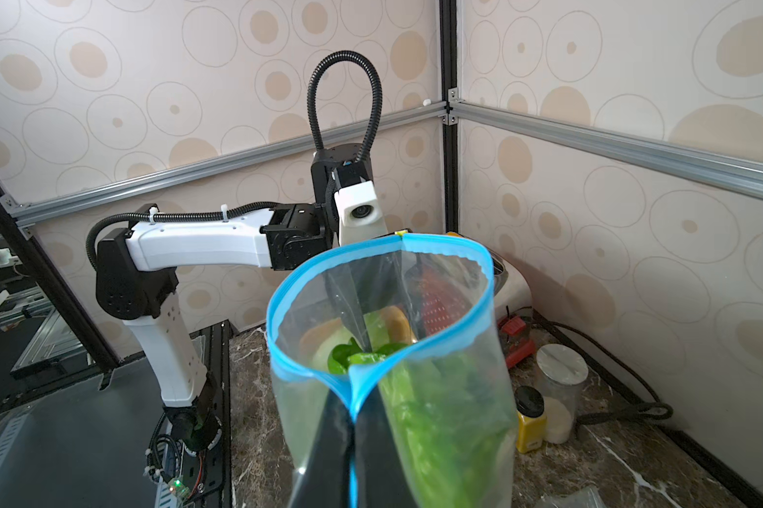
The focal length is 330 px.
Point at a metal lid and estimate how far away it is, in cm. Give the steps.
Location: (561, 364)
Edges: (553, 381), (570, 348)
Apparent size = √((570 − 553)² + (381 − 348)²) = 37 px
Real size ≈ 6.0 cm
Distance = focal length × real size / apparent size = 330 × 6.0 / 37 = 53.5 cm
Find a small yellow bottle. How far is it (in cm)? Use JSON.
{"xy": [532, 419], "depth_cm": 50.9}
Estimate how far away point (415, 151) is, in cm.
93.9
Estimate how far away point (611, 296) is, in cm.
62.8
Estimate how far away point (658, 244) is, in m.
0.53
